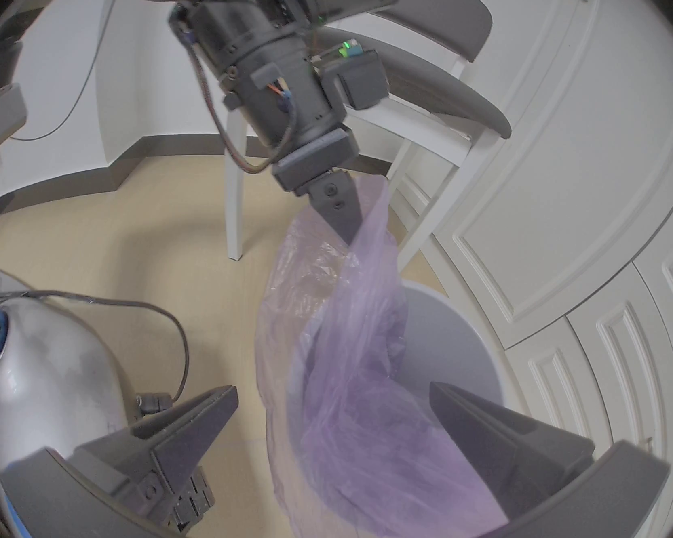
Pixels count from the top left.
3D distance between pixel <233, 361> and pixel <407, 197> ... 0.773 meters
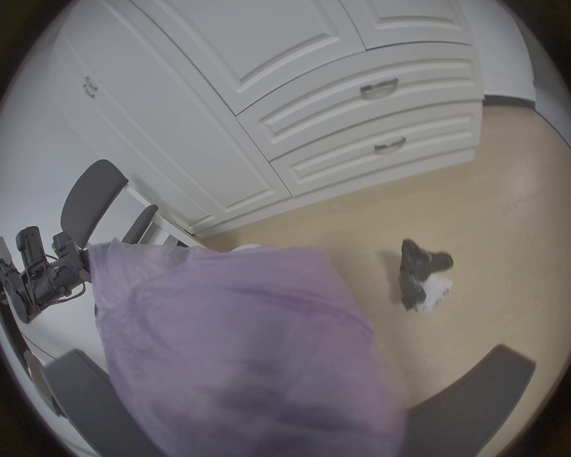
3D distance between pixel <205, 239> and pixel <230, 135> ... 0.788 meters
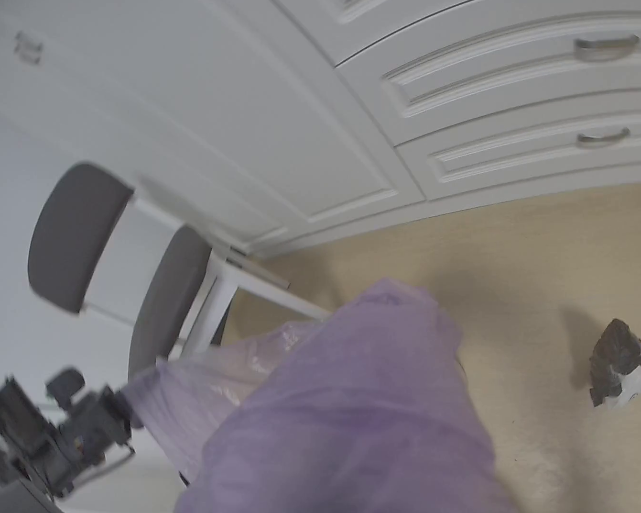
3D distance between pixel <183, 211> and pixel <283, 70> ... 0.655 meters
